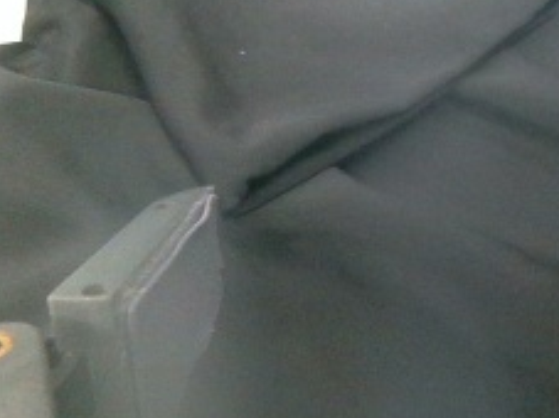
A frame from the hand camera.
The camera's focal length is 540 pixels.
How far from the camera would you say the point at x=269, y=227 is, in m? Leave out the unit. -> 0.126
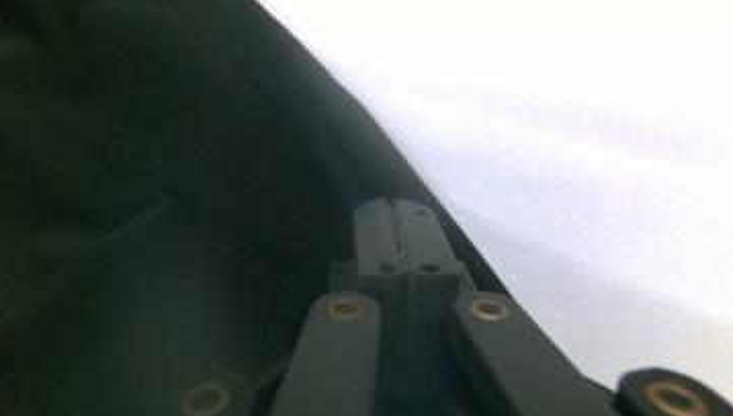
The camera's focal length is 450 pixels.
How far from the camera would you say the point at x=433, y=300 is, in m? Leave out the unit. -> 0.079
